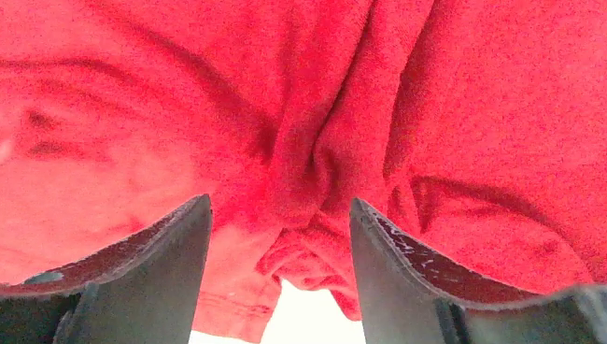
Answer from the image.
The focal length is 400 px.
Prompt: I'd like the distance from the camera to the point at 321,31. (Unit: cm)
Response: The camera is 15.4 cm from the point at 321,31.

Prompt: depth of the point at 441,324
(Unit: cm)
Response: Approximately 5.6 cm.

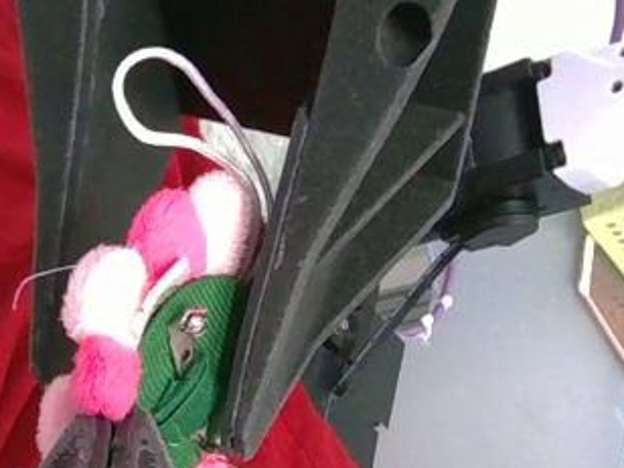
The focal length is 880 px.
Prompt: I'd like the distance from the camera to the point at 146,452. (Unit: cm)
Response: The camera is 11.3 cm from the point at 146,452.

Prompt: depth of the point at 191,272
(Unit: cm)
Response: Approximately 14.5 cm.

